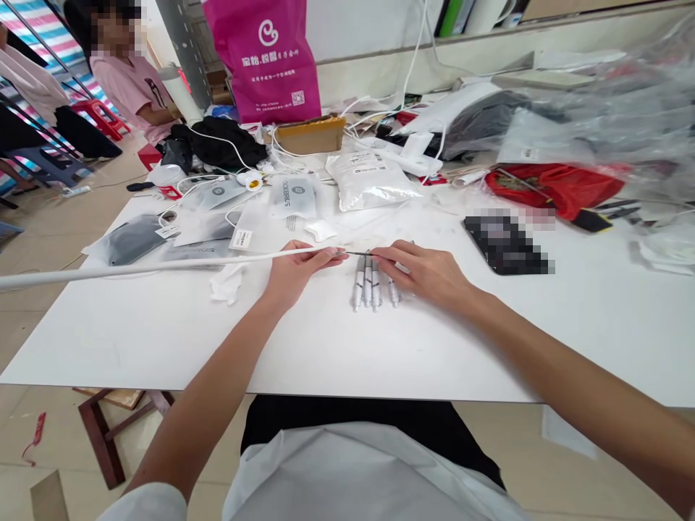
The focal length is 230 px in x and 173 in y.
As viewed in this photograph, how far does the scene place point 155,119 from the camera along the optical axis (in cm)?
98.5

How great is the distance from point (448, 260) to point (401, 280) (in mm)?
71

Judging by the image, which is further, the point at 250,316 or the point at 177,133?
the point at 177,133

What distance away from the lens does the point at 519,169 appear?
577mm

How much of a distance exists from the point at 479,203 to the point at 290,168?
45.1 centimetres

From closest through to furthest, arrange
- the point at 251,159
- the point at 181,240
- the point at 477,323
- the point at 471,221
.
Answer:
the point at 477,323 < the point at 181,240 < the point at 471,221 < the point at 251,159

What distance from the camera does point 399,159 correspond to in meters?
0.599

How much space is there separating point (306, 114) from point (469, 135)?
54.1cm

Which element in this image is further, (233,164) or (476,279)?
(233,164)

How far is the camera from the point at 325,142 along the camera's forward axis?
2.166 ft

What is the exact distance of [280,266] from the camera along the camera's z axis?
0.322 m

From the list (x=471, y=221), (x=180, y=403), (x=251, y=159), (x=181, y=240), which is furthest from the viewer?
(x=251, y=159)

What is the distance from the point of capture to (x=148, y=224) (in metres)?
0.429

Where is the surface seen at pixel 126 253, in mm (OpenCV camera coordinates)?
(-471, -21, 392)

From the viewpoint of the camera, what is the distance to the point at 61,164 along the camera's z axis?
5.401 ft

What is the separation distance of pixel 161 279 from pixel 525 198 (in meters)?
0.762

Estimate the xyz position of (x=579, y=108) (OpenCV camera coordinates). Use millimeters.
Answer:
(503, -450, 651)

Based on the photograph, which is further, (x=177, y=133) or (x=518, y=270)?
(x=177, y=133)

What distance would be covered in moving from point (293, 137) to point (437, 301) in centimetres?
64.6

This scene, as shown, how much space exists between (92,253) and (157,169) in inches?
12.30

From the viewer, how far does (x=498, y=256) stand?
477mm

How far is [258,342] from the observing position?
29.2 cm

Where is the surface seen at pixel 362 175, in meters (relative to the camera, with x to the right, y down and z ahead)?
(0.026, -0.248, 0.527)
